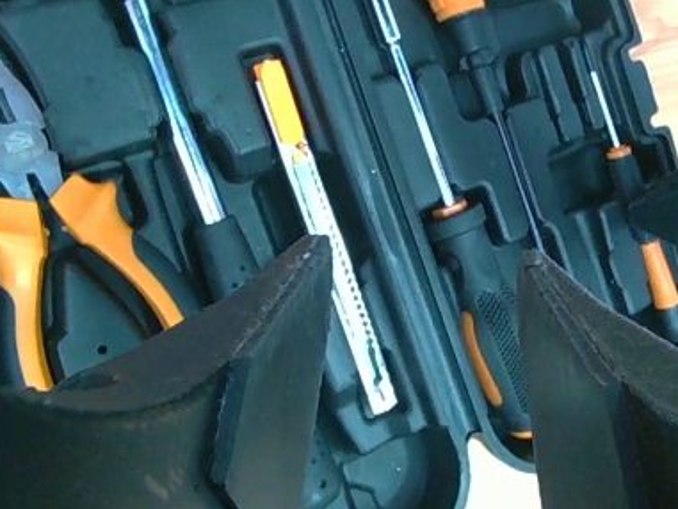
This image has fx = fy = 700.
With columns numbered from the left edge, is the column shift that would bring the orange-handled pliers seen at (6, 116) to the centre negative or positive? positive
Putting the orange-handled pliers seen at (6, 116) and the black-and-orange screwdriver seen at (625, 173) in a lunchbox without changing their sideways order in the image, on which side does the black-and-orange screwdriver seen at (625, 173) end up: left or right? right
